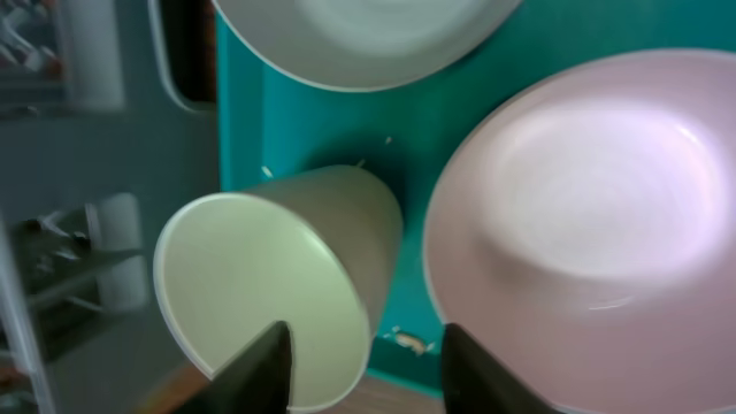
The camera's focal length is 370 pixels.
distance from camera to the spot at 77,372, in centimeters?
About 15.7 cm.
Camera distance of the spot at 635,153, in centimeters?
It's about 13.8 cm away.
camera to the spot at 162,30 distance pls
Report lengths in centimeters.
Roughly 15.4 cm from the viewpoint.
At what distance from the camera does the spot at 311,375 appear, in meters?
The spot at 311,375 sits about 0.124 m away.
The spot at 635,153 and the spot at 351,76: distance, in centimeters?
About 10.9 cm apart.
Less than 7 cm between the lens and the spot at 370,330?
no
